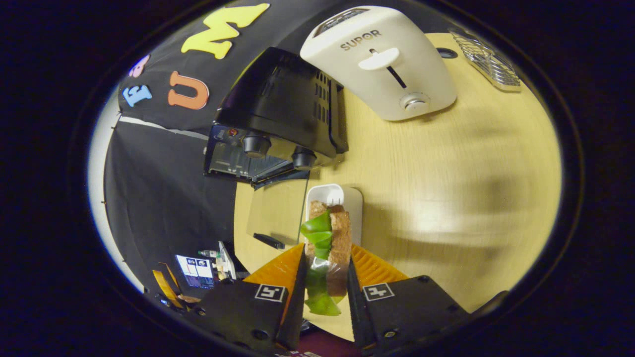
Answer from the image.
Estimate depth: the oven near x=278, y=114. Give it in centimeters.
16.5 centimetres.
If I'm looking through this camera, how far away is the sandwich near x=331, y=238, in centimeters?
10.9 centimetres.
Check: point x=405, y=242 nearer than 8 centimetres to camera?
Nope.
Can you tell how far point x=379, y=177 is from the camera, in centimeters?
20.6 centimetres.
